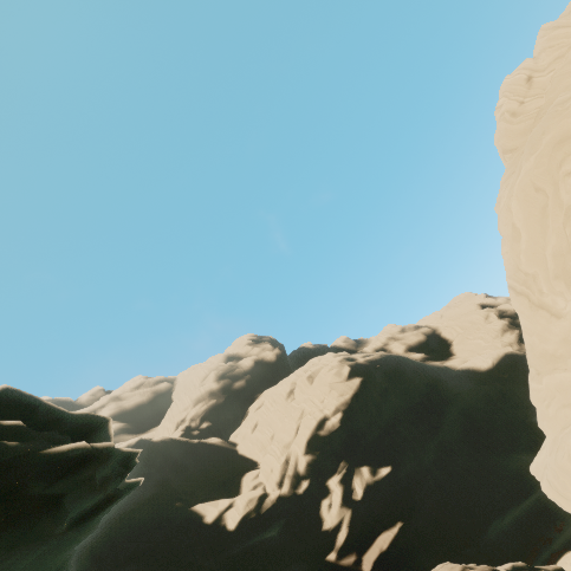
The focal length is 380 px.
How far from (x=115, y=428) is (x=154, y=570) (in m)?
39.6

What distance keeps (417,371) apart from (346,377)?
14281 mm

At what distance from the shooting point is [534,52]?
38462mm

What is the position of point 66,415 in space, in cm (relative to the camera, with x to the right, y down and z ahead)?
(-687, 419, 1240)

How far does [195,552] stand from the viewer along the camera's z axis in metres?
43.4

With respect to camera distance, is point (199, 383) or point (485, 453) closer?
point (485, 453)

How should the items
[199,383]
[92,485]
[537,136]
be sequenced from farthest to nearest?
[199,383]
[537,136]
[92,485]

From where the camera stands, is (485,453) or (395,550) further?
(485,453)

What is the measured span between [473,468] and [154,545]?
42.1 m

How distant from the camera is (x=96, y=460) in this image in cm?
794

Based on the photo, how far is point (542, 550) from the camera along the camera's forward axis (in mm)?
39302

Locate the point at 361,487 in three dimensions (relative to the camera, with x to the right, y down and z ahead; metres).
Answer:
(9.51, 25.22, 44.77)

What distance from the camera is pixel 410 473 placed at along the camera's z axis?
46.5 meters

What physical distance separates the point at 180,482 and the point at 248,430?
1219 centimetres

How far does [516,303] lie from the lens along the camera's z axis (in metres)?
28.9

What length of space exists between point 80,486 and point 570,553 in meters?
51.1

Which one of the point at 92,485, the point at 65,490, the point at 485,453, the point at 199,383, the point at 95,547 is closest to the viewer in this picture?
the point at 65,490

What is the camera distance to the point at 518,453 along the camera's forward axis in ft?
166

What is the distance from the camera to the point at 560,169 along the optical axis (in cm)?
2317

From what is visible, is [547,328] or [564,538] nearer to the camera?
[547,328]

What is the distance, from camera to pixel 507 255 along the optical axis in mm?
29570

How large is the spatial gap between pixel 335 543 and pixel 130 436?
156 feet

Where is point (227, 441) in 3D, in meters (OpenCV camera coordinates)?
(-9.71, 27.11, 64.59)
